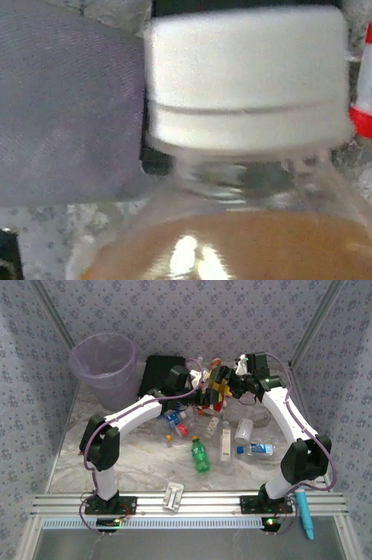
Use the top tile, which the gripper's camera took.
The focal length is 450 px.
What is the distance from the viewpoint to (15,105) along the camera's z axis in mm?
421

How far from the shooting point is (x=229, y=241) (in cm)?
7.9

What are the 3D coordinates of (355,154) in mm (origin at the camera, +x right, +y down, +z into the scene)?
(134, 11, 349)

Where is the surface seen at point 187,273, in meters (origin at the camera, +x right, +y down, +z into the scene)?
(0.000, 0.024, 0.079)

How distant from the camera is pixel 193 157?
3.40 inches

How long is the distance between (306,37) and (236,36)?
0.012m

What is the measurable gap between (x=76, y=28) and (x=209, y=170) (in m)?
0.434

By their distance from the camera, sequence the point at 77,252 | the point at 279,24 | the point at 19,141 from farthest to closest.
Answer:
the point at 77,252 → the point at 19,141 → the point at 279,24

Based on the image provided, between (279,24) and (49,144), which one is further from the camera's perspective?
(49,144)

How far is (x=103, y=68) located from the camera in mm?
513

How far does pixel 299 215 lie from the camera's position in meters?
0.081

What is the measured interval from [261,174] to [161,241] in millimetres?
23

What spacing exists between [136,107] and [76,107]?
0.072 metres

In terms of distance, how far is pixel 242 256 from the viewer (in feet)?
0.254

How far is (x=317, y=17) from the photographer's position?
0.079 metres

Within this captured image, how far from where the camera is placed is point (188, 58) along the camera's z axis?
8.2 centimetres

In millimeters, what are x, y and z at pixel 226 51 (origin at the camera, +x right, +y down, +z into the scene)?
(7, -15, 79)

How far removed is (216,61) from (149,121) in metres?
0.391

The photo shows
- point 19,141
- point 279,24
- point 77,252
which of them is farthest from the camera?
point 77,252

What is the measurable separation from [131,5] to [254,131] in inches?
24.97

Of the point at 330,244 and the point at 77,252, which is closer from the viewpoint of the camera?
the point at 330,244

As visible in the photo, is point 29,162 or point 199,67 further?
point 29,162

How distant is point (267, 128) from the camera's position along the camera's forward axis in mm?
80
